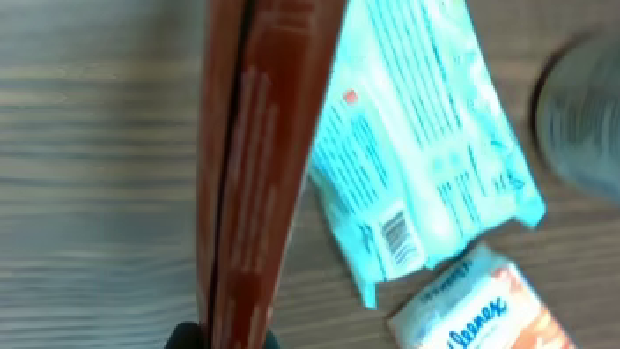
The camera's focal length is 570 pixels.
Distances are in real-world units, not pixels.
How far do you reckon the spot at (612,23) is from the spot at (536,163)? Reply in plain English.
Answer:
About 6cm, straight-line.
Depth-wise, the spot at (497,194) or the spot at (191,7): which comes first? Reply in plain English.
Answer:
The spot at (191,7) is nearer.
Estimate depth: the spot at (612,23). Reply in plain English.
Answer:
The depth is 24cm.
What's the depth of the spot at (499,159) in this frame? Reply in plain English.
Answer:
It's about 22cm away.
